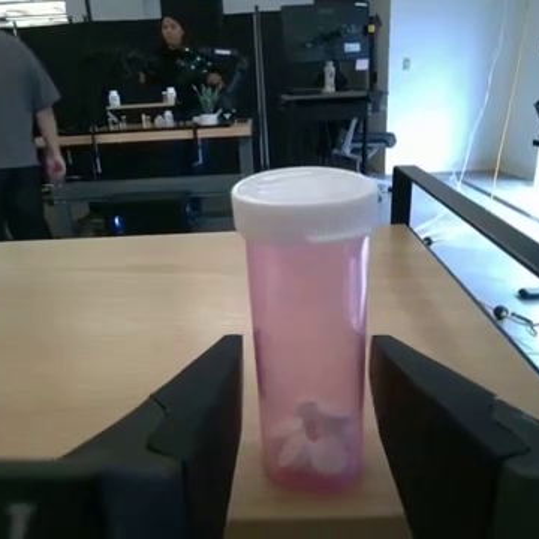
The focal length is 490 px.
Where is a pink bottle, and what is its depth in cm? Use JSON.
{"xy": [304, 208], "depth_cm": 8.5}
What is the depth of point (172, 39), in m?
3.16
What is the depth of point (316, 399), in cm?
10.0
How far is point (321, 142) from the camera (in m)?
3.76
